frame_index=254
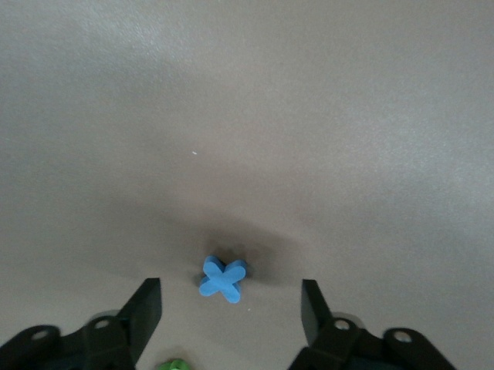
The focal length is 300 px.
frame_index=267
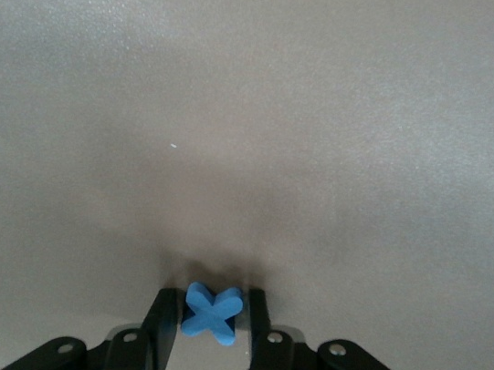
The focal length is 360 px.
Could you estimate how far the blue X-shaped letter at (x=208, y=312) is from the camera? The distance from the camera to the blue X-shaped letter at (x=208, y=312) is 0.146 metres.
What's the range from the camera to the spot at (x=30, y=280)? The spot at (x=30, y=280) has a depth from the camera of 0.151 metres.
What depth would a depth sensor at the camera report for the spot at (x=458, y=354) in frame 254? The spot at (x=458, y=354) in frame 254 is at a depth of 0.184 metres.
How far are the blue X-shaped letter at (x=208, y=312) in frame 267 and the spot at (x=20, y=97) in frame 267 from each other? The real-world distance between the blue X-shaped letter at (x=208, y=312) in frame 267 and the spot at (x=20, y=97) in frame 267 is approximately 0.115 metres.
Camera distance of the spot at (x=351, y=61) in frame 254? The z-distance from the camera to the spot at (x=351, y=61) in frame 254 is 0.148 metres.
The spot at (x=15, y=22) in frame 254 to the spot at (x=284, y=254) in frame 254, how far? A straight line from the spot at (x=15, y=22) in frame 254 to the spot at (x=284, y=254) in frame 254 would be 0.184 metres long.
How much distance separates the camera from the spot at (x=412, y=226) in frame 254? The spot at (x=412, y=226) in frame 254 lies at roughly 0.167 metres from the camera.
